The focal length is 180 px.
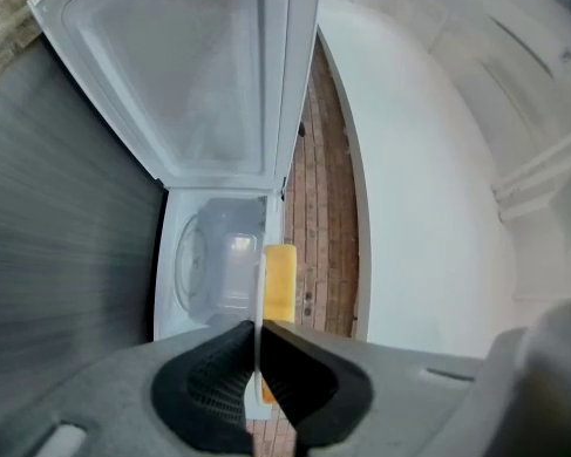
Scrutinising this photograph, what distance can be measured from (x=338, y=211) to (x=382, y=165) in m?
0.33

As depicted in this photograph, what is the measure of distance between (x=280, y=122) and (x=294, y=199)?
0.69 metres

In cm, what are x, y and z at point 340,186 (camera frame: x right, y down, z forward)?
(29.5, -22.2, 93.3)

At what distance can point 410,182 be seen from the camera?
84.5 cm

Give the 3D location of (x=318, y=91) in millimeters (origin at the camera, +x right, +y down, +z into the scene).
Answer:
(262, -980, 1113)

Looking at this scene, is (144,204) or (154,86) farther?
(144,204)

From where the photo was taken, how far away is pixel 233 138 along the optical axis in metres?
0.22

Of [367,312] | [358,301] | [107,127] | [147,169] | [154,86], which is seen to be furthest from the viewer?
[358,301]

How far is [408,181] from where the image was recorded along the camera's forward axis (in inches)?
33.23

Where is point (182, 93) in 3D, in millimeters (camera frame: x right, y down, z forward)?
(-104, -148, 144)

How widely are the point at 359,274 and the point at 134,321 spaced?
84.0 centimetres

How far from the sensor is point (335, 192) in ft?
3.02

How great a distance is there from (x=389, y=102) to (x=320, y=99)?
1.541ft

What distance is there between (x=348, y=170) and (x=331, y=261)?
518mm

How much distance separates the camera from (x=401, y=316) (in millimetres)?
679

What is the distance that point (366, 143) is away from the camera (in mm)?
861

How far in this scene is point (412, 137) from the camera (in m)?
0.94

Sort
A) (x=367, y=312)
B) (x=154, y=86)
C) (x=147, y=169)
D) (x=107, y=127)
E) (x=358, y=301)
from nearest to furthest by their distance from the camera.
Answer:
(x=154, y=86) → (x=107, y=127) → (x=147, y=169) → (x=367, y=312) → (x=358, y=301)

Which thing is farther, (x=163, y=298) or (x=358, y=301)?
(x=358, y=301)

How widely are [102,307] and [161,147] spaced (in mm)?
251

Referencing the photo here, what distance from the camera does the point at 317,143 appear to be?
0.98 metres

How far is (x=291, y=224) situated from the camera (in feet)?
2.78

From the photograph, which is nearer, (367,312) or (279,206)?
(279,206)
